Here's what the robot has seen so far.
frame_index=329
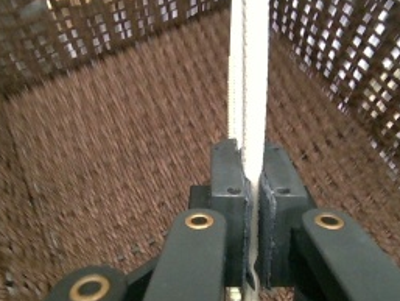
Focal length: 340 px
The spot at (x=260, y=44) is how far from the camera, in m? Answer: approx. 0.078 m
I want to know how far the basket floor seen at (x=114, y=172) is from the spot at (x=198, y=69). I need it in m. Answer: approx. 0.119 m
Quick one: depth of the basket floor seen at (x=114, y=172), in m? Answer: approx. 0.268 m
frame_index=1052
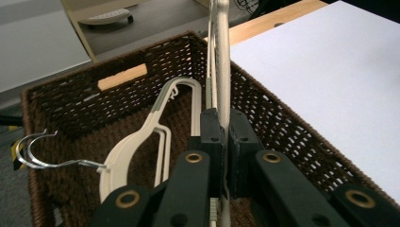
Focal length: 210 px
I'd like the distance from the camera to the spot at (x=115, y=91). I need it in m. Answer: approx. 0.336 m
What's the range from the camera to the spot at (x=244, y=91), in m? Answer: approx. 0.285 m
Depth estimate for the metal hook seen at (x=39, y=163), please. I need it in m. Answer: approx. 0.201 m
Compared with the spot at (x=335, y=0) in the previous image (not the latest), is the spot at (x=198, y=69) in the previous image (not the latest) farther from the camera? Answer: yes
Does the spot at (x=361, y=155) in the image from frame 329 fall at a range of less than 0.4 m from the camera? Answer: yes
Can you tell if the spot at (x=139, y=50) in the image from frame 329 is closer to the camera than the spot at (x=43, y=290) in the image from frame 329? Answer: no
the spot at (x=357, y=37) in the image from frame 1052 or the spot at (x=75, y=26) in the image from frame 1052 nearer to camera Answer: the spot at (x=357, y=37) in the image from frame 1052
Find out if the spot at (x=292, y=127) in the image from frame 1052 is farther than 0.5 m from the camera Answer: no
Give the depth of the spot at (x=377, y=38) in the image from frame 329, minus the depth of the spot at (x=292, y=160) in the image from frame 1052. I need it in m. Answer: -0.046 m
